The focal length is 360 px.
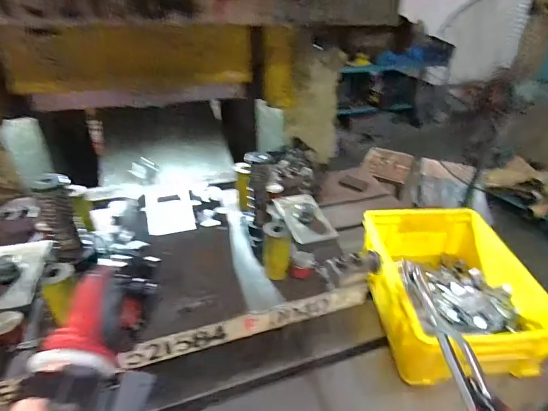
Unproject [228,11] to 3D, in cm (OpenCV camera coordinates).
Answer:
(-4.4, -19.3, 37.0)

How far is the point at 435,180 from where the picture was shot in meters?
2.207

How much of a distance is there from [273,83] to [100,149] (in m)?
1.185

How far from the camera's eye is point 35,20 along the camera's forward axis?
0.342 metres

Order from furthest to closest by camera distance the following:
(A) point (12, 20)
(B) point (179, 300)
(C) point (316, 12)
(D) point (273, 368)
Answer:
1. (D) point (273, 368)
2. (B) point (179, 300)
3. (C) point (316, 12)
4. (A) point (12, 20)

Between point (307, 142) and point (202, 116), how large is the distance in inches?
25.68

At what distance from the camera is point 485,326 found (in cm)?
59.2

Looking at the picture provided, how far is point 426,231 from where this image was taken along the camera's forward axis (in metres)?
0.819

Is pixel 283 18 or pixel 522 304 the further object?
pixel 522 304

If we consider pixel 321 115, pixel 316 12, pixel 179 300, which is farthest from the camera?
pixel 321 115

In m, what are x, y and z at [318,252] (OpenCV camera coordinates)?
(0.086, 0.089, 0.674)

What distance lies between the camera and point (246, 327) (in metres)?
0.569

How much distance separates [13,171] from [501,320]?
1102 mm

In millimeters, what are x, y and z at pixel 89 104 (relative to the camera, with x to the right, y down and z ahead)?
(-205, -113, 428)

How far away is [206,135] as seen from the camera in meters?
1.629

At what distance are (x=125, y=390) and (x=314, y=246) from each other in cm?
40.6

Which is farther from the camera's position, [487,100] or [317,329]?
[487,100]

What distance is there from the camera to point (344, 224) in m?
1.003

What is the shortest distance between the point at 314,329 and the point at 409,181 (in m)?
1.801

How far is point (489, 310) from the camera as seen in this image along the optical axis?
24.68 inches

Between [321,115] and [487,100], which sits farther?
[487,100]

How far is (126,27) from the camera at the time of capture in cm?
36.8

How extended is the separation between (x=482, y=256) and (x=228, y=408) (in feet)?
1.985
